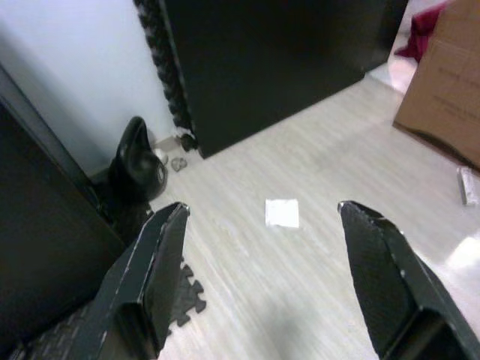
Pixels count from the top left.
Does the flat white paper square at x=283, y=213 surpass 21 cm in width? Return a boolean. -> False
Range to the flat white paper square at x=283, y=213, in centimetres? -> 92.2
